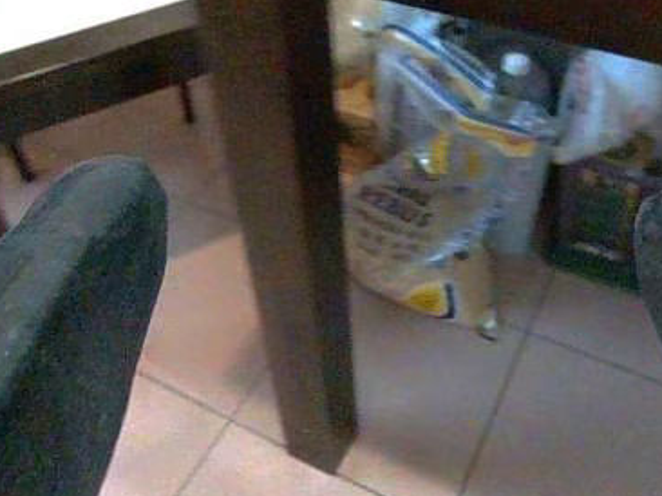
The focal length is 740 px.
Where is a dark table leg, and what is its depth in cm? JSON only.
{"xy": [263, 22], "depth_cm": 44.2}
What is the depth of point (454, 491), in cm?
81.9
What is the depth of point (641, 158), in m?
0.925
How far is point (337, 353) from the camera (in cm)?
72.3
